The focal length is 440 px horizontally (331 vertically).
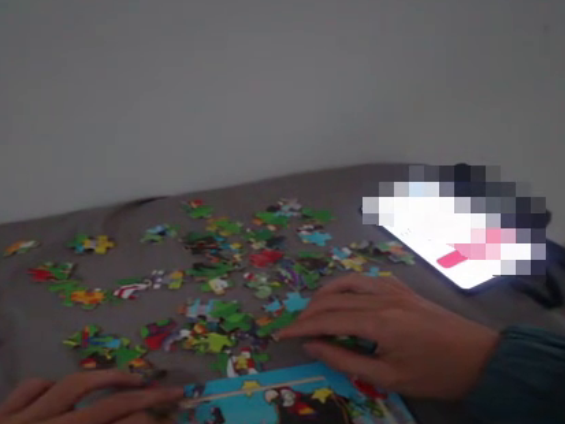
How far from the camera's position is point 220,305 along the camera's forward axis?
33.6 cm

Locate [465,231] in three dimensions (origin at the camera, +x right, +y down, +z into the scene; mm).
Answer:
(199, 31, 504)

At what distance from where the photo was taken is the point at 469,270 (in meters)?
0.384

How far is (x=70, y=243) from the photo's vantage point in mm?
393

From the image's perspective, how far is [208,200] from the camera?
1.543 ft

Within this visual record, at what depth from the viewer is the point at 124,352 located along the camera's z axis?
289mm

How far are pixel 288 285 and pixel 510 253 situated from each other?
200mm

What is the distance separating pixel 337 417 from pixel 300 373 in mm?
44

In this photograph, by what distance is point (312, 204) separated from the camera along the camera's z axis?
0.466 metres

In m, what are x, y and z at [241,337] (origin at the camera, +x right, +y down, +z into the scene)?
(-0.030, 0.124, 0.309)

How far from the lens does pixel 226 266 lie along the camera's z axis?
37.8 cm

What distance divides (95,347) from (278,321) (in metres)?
0.138

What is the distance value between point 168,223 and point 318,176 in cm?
18.5

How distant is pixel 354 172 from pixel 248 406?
1.168 ft

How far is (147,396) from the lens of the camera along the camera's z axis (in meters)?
0.230

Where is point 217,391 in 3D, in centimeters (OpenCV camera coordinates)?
(-4.3, 15.7, 26.6)

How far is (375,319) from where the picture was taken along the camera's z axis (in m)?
0.244
